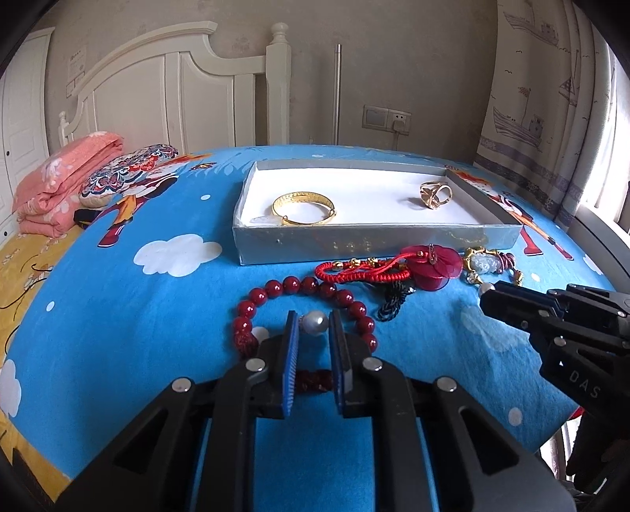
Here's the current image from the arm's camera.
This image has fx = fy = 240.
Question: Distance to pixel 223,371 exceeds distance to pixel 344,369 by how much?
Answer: about 0.040 m

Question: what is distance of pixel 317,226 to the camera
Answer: about 0.165 m

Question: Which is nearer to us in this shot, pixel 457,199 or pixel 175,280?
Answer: pixel 175,280

